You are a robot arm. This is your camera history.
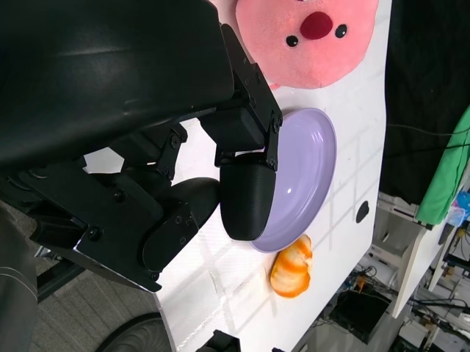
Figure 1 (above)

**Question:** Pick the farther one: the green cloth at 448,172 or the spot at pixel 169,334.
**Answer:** The green cloth at 448,172

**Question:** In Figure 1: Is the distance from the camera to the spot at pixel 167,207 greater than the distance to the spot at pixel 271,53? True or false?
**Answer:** False

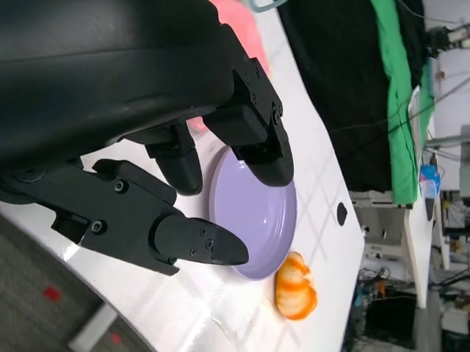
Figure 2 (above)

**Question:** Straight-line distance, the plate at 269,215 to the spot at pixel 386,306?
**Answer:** 248.8 centimeters

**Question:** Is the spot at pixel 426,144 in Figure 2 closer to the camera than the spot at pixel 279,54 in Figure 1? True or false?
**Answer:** False

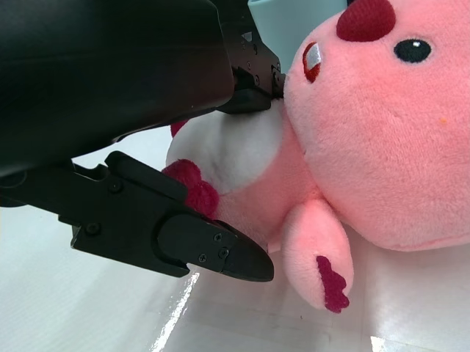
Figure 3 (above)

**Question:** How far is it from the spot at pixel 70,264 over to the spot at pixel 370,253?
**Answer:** 21.9 centimeters

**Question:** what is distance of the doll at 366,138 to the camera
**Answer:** 9.4 centimeters

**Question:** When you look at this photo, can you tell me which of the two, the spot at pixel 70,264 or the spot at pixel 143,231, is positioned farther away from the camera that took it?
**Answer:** The spot at pixel 70,264

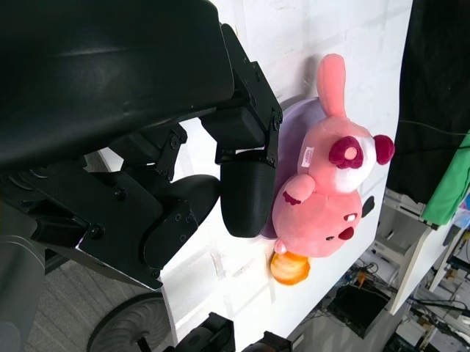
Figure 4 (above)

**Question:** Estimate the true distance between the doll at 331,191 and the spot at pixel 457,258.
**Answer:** 298.5 centimeters

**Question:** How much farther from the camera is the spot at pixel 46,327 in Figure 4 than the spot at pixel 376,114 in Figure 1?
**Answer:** 45.9 centimeters

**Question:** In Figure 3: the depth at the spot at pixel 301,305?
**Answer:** 13.9 centimeters

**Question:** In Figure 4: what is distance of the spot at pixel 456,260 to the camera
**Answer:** 257.8 centimeters

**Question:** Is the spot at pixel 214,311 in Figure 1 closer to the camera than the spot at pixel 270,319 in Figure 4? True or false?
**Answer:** True

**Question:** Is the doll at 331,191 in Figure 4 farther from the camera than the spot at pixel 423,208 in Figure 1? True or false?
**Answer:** False

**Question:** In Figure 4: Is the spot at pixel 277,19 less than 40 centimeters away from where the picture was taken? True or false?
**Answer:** True

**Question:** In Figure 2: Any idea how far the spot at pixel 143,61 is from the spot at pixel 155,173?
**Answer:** 24.8 centimeters

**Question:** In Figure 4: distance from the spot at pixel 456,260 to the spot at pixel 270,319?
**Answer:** 278.7 centimeters

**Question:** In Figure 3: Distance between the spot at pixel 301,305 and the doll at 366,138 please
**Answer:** 8.8 centimeters

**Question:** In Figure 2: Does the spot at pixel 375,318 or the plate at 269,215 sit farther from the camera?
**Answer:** The spot at pixel 375,318

